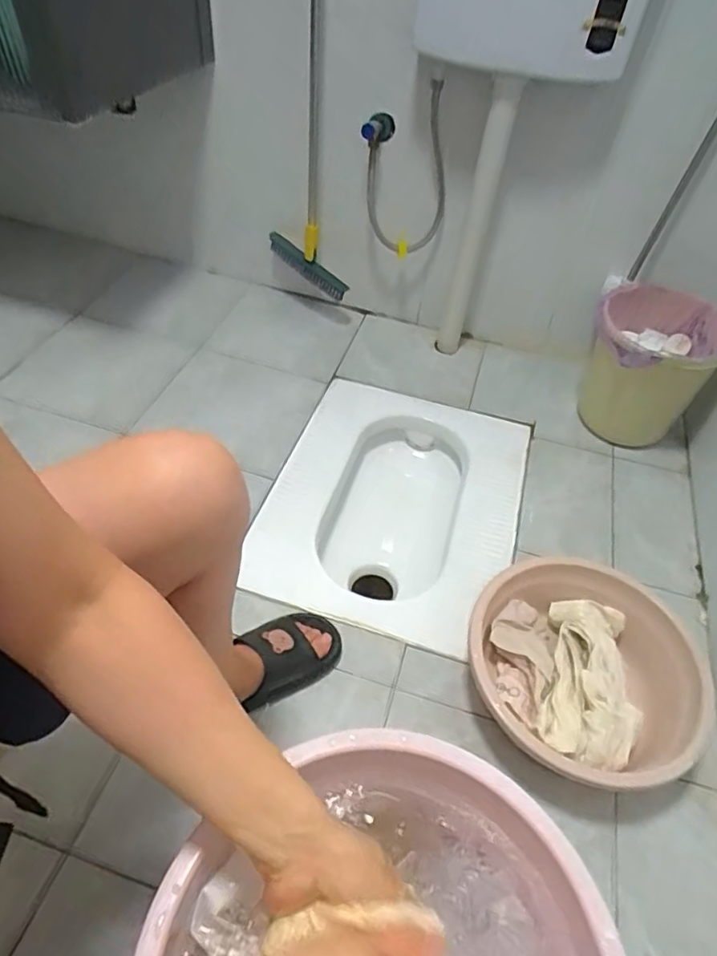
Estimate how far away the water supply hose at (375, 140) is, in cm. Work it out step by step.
Endpoints: (431, 80), (433, 238)
True span ≈ 31.1 cm
Span in pixels = sqrt((433 - 431)^2 + (238 - 80)^2) = 158 px
Focal length ≈ 580 px
Distance from the camera = focal length * true span / span in pixels = 580 * 31.1 / 158 = 114.2 cm
